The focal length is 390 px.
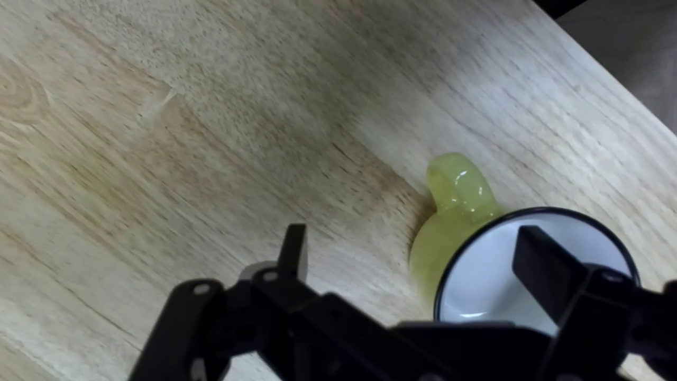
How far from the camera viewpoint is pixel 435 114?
0.252 metres

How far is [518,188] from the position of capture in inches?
10.16

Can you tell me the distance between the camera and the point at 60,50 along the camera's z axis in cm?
24.2

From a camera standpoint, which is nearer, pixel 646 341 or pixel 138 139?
pixel 646 341

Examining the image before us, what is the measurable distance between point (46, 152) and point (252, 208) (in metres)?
0.135

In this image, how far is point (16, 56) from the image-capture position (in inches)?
9.54

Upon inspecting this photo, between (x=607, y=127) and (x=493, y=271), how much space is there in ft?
0.397

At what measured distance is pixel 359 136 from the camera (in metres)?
0.252

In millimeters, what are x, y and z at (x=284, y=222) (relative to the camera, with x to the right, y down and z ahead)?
(-37, 20, 257)

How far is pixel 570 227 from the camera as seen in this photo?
0.583 ft

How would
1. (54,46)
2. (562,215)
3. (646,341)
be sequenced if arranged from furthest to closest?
(54,46) → (562,215) → (646,341)

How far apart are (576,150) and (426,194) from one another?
103 millimetres

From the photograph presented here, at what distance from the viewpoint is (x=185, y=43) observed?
0.244 metres

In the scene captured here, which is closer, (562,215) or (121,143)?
(562,215)

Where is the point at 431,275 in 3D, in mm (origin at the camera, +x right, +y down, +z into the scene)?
(53, 49, 228)

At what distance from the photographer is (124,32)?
0.242 meters

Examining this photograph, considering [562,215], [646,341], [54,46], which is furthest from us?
[54,46]

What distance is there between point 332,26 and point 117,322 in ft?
0.795

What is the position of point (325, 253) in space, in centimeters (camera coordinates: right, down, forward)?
(-1.0, 4.1, 26.0)

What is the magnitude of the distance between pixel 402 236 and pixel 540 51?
149 millimetres

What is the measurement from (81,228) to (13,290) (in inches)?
2.49

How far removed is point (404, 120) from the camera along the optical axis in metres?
0.252

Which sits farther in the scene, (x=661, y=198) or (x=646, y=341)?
(x=661, y=198)
